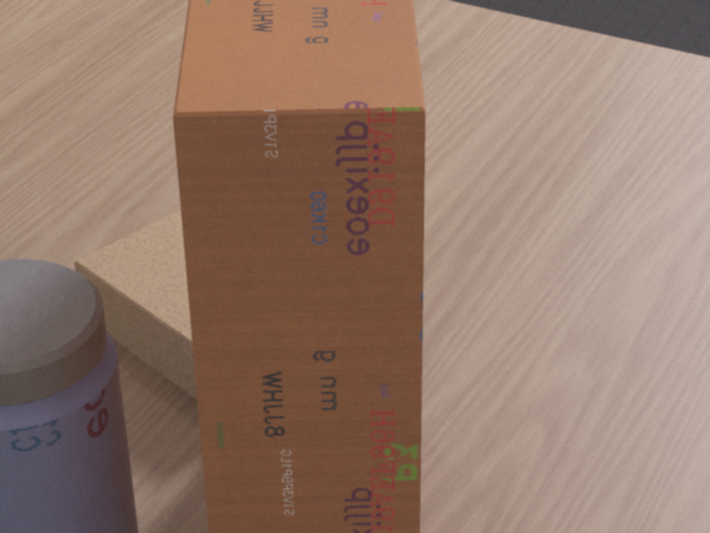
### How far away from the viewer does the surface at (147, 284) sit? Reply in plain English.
Measured from the camera, the surface at (147, 284) is 65 cm away.

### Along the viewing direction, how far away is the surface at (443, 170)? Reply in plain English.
From the look of it, the surface at (443, 170) is 77 cm from the camera.

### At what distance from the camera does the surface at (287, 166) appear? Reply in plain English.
The camera sees the surface at (287, 166) at a depth of 37 cm.

